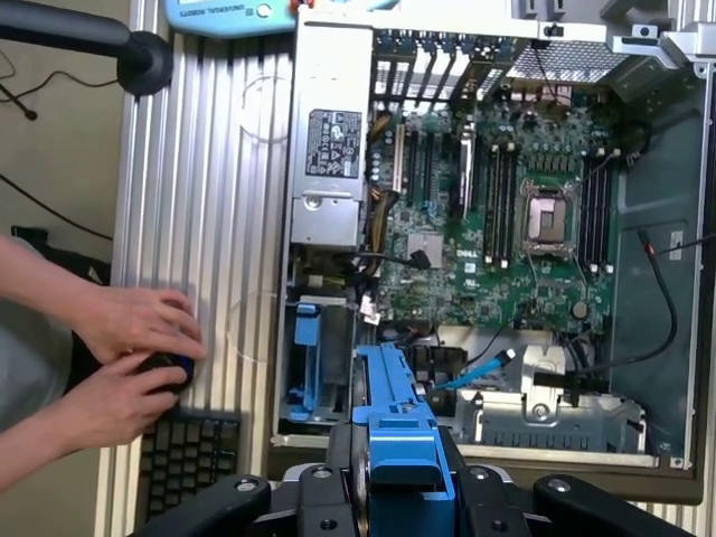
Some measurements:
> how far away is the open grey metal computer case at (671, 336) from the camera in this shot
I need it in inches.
Around 17.3 inches
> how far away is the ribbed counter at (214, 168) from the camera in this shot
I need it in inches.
Around 23.3 inches
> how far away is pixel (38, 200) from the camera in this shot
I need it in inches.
Around 55.9 inches
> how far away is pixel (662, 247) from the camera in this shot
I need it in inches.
Around 18.7 inches
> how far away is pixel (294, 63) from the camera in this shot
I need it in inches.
Around 16.5 inches
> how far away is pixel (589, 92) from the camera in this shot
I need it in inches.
Around 21.6 inches
